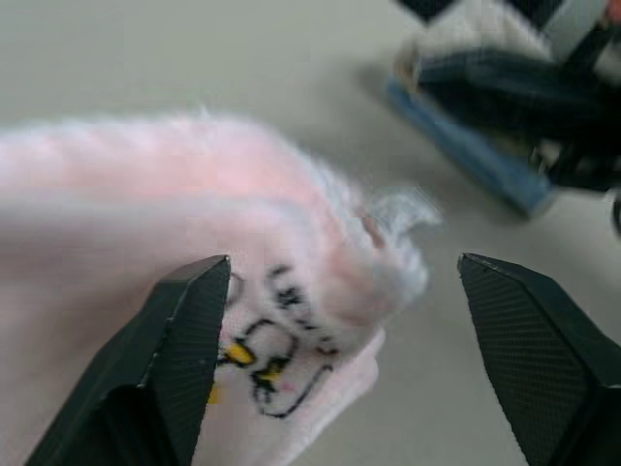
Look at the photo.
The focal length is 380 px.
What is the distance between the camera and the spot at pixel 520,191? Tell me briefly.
Along the camera's viewing axis, the spot at pixel 520,191 is 30.5 centimeters out.
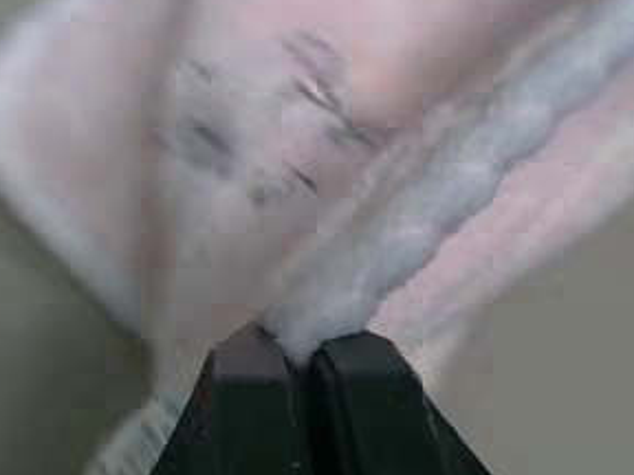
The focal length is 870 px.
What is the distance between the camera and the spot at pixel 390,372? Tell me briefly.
Along the camera's viewing axis, the spot at pixel 390,372 is 7.8 centimeters out.
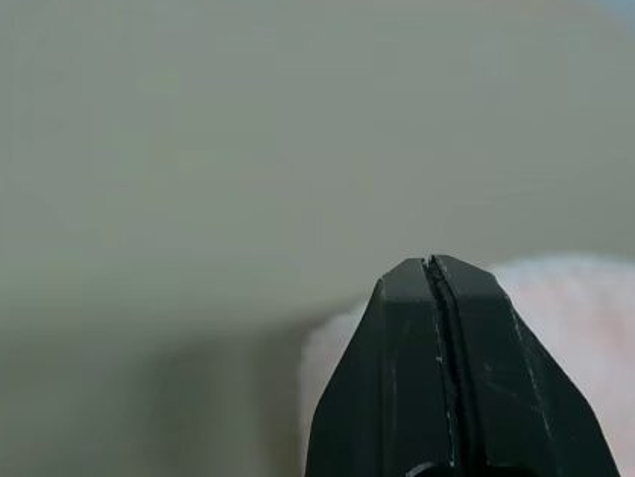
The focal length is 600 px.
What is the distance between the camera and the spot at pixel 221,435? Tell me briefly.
Along the camera's viewing axis, the spot at pixel 221,435 is 17.8 centimeters out.
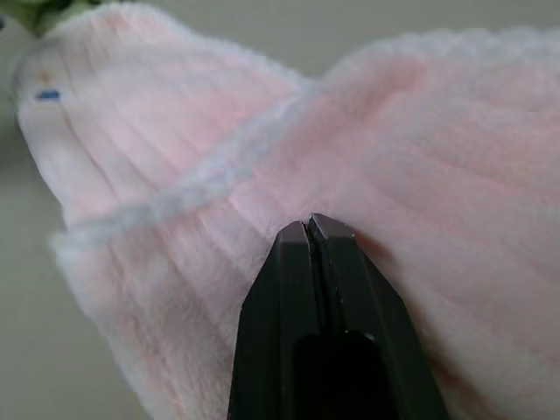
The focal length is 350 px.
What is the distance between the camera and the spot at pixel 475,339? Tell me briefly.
Along the camera's viewing axis, the spot at pixel 475,339 is 6.9 centimeters out.
